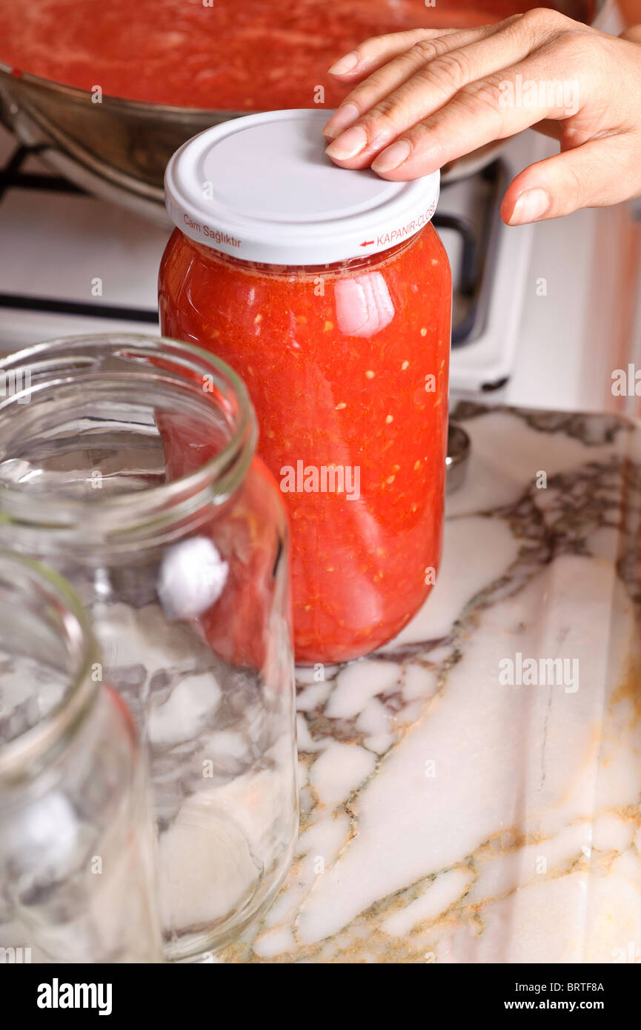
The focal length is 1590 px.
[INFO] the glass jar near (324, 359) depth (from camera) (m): 0.51
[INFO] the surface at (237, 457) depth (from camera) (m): 0.44
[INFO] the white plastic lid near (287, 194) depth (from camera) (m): 0.49
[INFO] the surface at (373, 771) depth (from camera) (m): 0.57
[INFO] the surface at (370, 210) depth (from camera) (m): 0.49
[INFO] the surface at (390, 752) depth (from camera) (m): 0.58
